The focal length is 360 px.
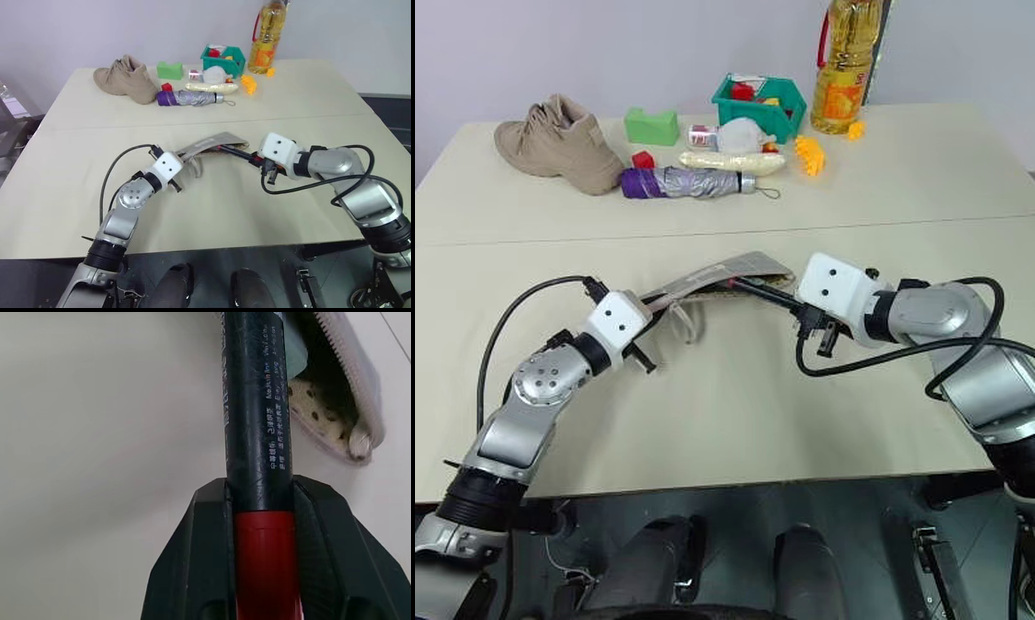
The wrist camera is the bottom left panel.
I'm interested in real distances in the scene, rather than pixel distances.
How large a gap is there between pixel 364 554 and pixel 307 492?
2.3cm

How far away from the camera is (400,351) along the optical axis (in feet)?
0.916

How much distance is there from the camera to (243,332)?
98mm

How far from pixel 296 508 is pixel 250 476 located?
13 mm

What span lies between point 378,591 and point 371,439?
4.56 inches

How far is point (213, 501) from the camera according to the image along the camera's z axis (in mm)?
80

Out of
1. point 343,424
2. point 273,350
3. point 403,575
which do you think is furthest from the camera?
point 343,424

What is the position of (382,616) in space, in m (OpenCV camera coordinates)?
(0.028, 0.024, 0.056)

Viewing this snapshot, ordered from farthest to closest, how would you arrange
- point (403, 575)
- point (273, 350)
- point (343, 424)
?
point (343, 424) > point (273, 350) > point (403, 575)

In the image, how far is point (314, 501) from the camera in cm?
7.8

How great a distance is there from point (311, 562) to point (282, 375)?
51 mm

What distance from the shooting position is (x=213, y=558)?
0.212 ft

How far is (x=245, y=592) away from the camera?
8.0 cm

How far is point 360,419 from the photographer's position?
15.5 centimetres

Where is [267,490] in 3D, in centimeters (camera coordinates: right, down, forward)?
(1.5, 0.6, 8.6)

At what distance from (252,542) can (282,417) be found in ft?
0.110

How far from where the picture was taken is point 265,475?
0.087 m

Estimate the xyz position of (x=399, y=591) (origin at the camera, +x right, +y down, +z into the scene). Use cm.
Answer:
(3.3, 2.1, 5.9)

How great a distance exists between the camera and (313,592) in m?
0.071

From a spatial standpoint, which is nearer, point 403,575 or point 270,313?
point 403,575

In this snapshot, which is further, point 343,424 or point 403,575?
point 343,424
